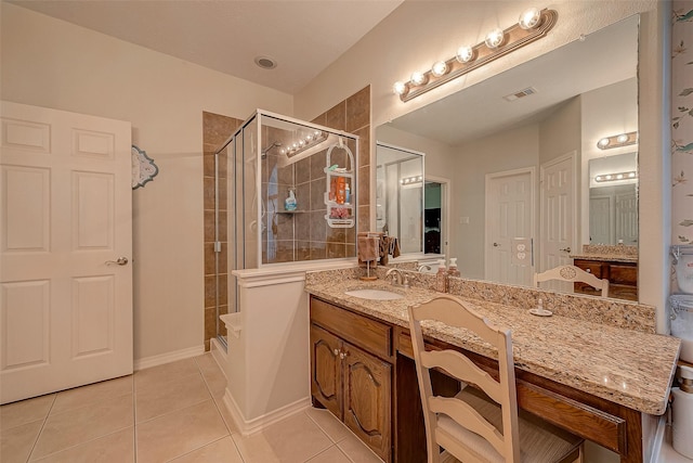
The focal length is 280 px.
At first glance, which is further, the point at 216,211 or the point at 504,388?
the point at 216,211

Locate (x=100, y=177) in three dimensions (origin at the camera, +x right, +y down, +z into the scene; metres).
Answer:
(-1.97, -0.43, 2.22)

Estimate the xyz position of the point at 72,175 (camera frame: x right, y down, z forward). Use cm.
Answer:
(-209, -43, 212)

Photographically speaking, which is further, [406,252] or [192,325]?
[192,325]

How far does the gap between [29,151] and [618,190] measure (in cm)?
351

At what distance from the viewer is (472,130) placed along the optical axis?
5.26ft

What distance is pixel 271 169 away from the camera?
2025 millimetres

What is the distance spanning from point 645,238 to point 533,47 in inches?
38.6

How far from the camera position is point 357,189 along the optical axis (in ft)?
7.72

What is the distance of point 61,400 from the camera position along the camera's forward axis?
6.46 feet

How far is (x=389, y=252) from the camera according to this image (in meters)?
2.15

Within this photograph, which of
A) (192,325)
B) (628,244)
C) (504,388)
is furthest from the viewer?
(192,325)

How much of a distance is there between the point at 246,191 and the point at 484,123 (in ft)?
5.49

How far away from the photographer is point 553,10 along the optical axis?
127 centimetres

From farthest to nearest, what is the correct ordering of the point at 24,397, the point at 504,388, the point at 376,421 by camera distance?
1. the point at 24,397
2. the point at 376,421
3. the point at 504,388

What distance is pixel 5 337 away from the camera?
1.93m

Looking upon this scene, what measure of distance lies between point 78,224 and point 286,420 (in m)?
2.14

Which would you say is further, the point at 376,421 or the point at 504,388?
the point at 376,421

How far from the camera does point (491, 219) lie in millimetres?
1549

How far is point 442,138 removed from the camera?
1.77 meters

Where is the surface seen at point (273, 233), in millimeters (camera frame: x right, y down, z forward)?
(-532, 16, 2025)

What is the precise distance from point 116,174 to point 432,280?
260cm

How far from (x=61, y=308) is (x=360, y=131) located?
2.68 m
